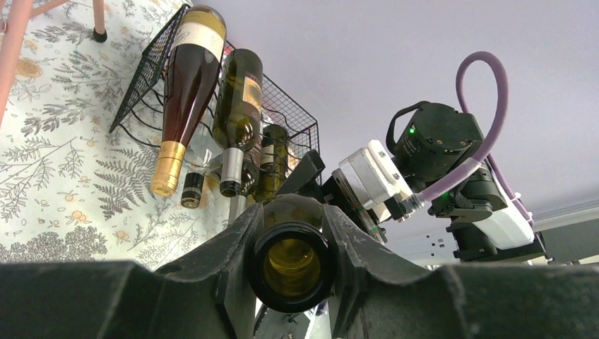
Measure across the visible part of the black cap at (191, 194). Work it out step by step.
True size ≈ 5.9 cm
Edge pixels: (189, 207), (196, 172)
Size in the image = √((196 − 189)² + (207 − 172)²) = 36 px
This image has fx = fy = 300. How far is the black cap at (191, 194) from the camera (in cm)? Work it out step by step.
Distance from the camera = focal length × true size ÷ size in the image = 300 × 5.9 ÷ 36 = 49.2 cm
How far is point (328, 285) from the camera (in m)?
0.104
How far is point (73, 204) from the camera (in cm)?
39.3
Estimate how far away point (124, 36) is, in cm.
56.0
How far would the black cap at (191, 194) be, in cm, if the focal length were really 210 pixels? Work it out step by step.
Distance from the camera = focal length × true size ÷ size in the image = 210 × 5.9 ÷ 36 = 34.4 cm
